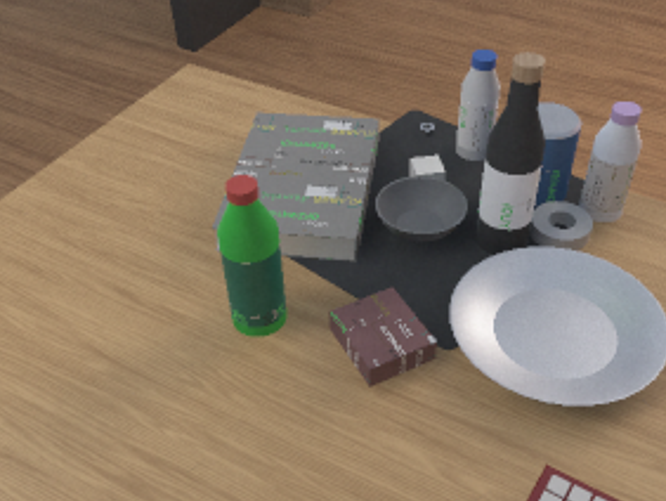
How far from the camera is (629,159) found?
0.89 m

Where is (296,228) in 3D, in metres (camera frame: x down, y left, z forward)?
(-0.025, 0.042, 0.903)

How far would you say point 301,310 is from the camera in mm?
855

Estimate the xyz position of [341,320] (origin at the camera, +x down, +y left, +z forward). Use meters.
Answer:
(0.072, -0.008, 0.803)

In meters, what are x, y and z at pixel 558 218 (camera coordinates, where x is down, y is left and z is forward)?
(-0.037, -0.268, 0.942)

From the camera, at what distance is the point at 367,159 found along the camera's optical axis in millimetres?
997

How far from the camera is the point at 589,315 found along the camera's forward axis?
830 mm

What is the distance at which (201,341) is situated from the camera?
32.54 inches

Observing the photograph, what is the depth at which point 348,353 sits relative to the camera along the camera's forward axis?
31.50 inches

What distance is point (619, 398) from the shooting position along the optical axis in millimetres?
726

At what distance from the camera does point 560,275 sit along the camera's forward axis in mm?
868

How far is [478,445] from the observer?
72.1 centimetres
